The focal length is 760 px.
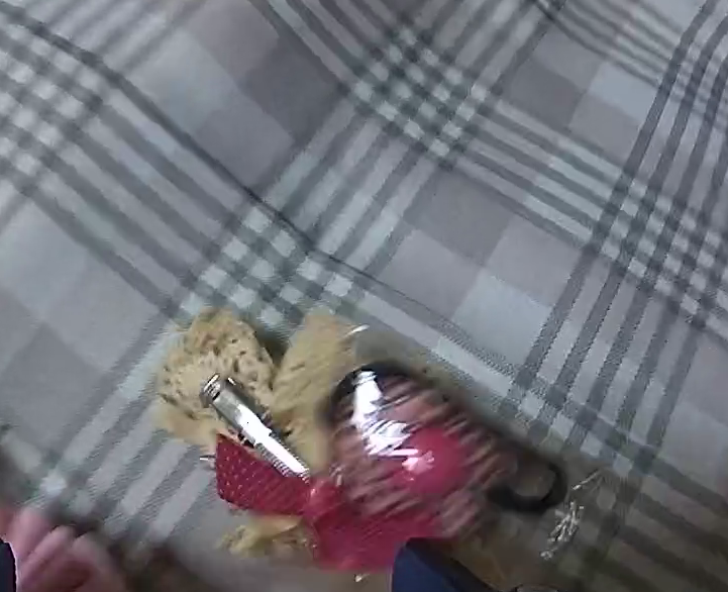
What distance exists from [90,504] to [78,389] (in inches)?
1.30

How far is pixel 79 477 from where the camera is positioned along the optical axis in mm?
185

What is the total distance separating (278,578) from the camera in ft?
0.58

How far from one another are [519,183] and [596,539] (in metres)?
0.11

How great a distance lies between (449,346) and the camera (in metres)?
0.21

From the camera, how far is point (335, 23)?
0.24 metres

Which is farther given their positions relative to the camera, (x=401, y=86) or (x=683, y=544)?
(x=401, y=86)

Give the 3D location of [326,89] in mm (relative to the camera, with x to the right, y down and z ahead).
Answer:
(-10, -67, 240)

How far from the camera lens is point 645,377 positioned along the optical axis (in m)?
0.21

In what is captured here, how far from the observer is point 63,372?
196 millimetres

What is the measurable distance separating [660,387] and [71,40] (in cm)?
20.3

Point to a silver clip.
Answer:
(250, 425)

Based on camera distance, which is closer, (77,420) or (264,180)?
(77,420)

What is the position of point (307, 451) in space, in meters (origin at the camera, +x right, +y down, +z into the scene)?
(-0.012, 0.033, 0.160)

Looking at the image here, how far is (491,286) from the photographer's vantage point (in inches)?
8.73

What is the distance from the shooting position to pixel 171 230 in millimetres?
212

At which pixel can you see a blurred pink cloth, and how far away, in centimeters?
[47, 587], 14.3 centimeters

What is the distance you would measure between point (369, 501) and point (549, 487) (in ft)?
0.20

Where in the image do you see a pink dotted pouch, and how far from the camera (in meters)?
(361, 496), 0.157 meters

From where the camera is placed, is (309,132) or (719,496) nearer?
(719,496)
